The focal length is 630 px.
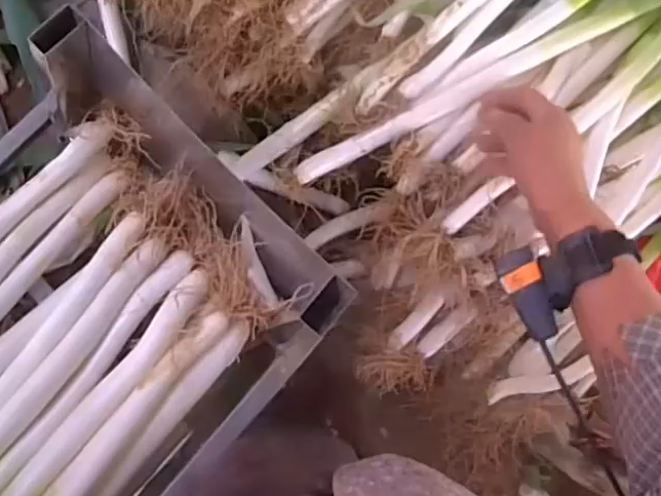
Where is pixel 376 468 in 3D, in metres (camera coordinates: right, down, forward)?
(0.024, 0.135, 0.370)

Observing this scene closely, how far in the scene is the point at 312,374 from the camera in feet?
2.30

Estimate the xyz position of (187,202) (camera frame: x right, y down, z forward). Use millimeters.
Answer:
(-115, -34, 494)

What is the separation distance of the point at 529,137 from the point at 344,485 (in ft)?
0.96

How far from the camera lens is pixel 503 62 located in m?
0.62

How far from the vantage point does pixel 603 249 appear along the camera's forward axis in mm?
398

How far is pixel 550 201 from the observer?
436 mm

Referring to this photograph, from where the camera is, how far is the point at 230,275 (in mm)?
508

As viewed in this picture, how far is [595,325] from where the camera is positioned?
0.39m

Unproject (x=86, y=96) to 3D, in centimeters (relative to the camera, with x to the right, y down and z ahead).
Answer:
(-21.9, -12.6, 51.8)

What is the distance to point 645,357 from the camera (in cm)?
34.9

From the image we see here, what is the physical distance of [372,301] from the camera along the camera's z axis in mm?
710

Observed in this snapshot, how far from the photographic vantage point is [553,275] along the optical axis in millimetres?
427
